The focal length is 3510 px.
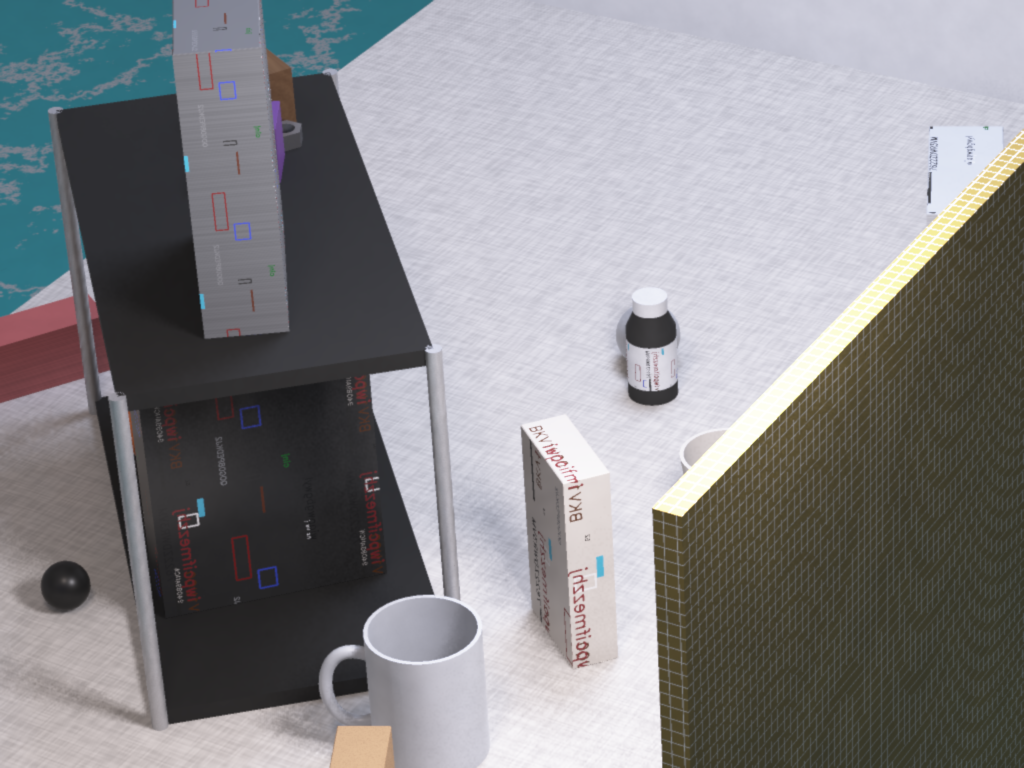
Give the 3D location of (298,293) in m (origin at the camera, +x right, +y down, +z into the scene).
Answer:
(-0.160, -0.068, 2.634)

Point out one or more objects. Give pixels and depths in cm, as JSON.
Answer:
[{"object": "bottle", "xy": [651, 349], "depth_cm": 300.0}, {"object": "box", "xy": [570, 540], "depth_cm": 264.6}]

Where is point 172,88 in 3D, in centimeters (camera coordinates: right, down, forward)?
(-52.7, -45.8, 544.9)

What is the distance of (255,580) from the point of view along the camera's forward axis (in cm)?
277.7

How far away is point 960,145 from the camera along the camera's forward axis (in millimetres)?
2974

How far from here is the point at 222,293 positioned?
2.56 metres

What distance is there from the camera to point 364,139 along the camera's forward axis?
11.435ft

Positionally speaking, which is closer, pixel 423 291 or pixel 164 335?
pixel 164 335

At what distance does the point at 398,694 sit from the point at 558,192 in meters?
0.92

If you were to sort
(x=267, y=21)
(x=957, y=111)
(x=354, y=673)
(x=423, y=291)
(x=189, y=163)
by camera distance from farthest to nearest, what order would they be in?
(x=267, y=21)
(x=957, y=111)
(x=423, y=291)
(x=354, y=673)
(x=189, y=163)

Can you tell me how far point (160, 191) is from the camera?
2.79 m

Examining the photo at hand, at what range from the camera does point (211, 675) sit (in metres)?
2.70

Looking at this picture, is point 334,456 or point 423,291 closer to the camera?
point 334,456

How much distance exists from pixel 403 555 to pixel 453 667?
29.1cm

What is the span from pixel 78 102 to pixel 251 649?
2.81 m

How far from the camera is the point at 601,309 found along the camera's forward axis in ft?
10.42

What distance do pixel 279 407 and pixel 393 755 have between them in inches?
12.81

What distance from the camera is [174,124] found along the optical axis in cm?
288.4
